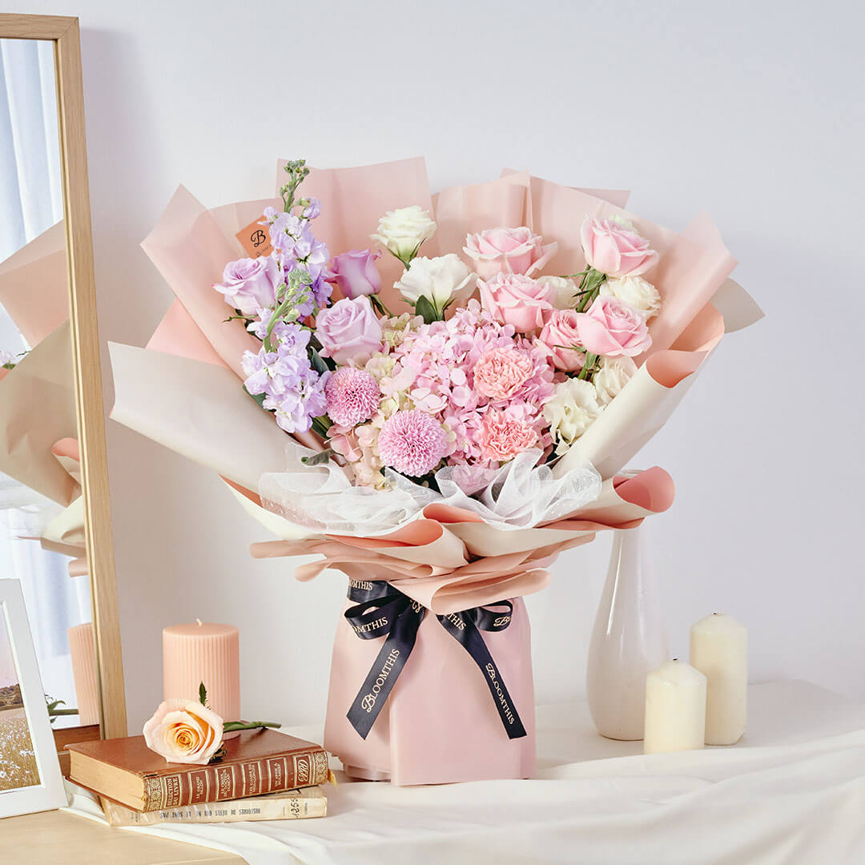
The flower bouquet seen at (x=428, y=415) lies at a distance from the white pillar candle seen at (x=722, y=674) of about 0.38 m.
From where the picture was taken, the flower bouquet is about 1.13 m away.
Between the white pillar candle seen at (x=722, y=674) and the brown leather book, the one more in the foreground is the brown leather book.
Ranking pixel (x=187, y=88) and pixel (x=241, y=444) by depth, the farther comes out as pixel (x=187, y=88).
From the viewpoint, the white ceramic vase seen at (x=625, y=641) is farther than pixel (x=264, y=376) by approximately 0.19 m.
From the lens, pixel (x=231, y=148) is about 1.33 m away.
